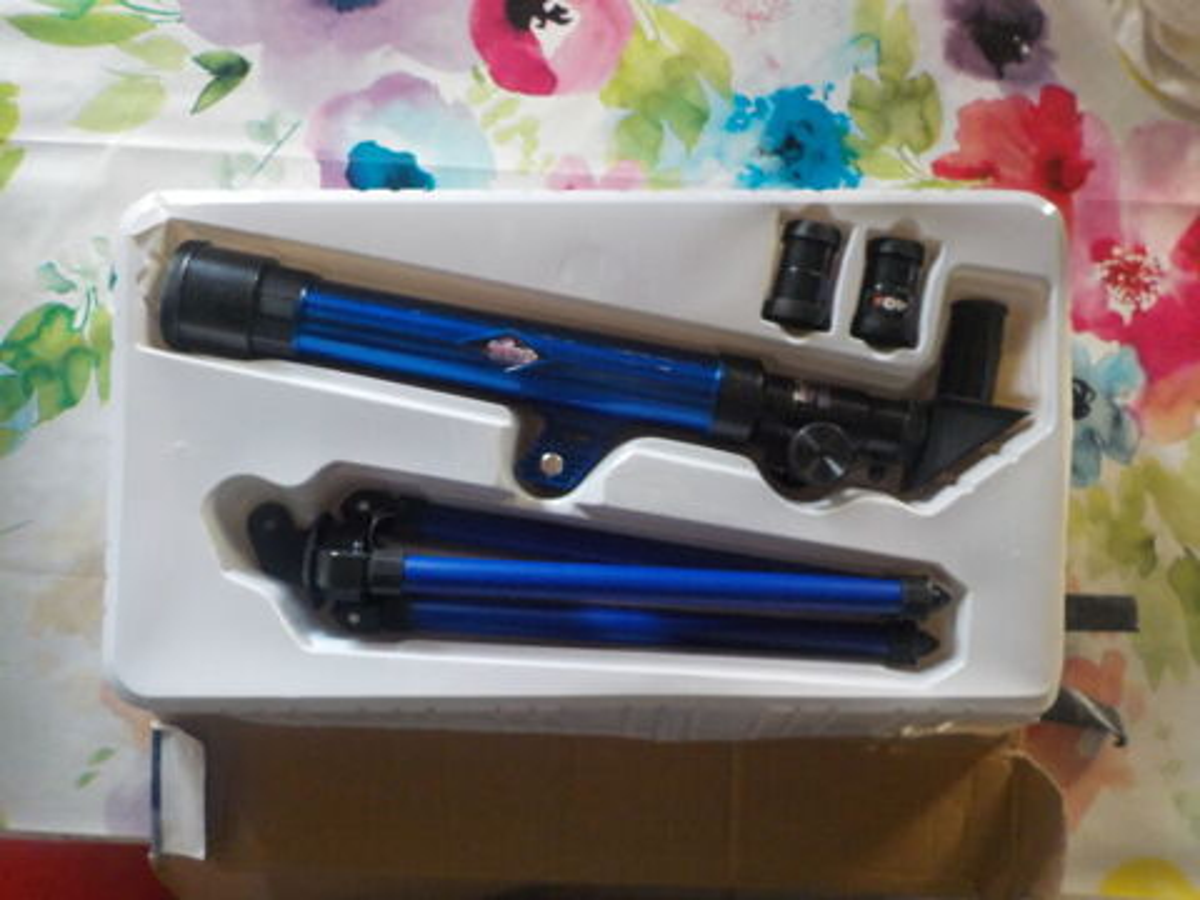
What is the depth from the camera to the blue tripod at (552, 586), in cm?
49.9
